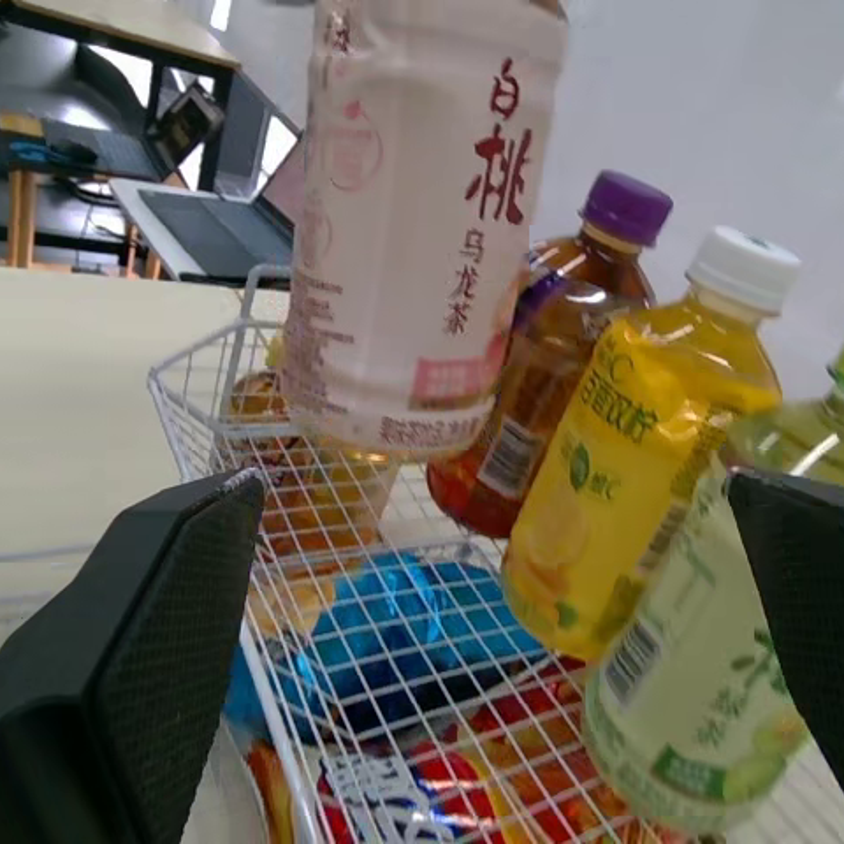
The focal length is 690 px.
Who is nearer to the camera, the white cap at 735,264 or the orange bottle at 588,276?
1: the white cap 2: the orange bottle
1
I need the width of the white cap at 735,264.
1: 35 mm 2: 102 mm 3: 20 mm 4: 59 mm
3
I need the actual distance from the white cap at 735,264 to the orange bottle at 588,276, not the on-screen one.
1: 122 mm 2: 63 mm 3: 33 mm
2
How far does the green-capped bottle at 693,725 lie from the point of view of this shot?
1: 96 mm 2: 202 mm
2
